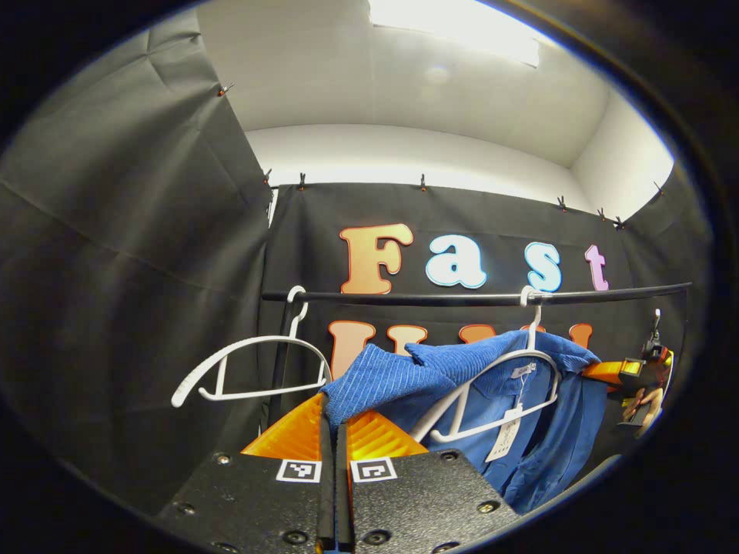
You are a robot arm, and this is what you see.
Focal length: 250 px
Tell me which of the point at x=338, y=240 and the black horizontal clothes rail at x=428, y=298 sits nearer to the lens.
The black horizontal clothes rail at x=428, y=298
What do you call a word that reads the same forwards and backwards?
It is called a palindrome.
I need to know: is the point at x=402, y=140 over 1000 mm from the camera? Yes or no?
Yes
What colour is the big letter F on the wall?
Orange with a red edge.
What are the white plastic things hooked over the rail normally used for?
They are hangers, used for hanging up clothes so they keep their shape.
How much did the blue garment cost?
I can't tell the garment's price from this photo.
